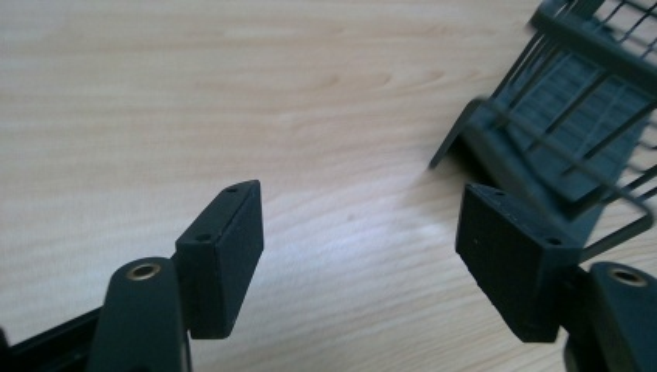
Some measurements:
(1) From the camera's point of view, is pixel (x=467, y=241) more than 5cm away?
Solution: yes
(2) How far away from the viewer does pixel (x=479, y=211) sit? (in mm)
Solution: 87mm
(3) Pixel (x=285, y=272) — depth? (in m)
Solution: 0.162m
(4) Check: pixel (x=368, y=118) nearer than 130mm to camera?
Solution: no
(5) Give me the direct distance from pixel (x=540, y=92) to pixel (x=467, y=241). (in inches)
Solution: 8.0in
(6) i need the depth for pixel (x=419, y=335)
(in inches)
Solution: 6.2in
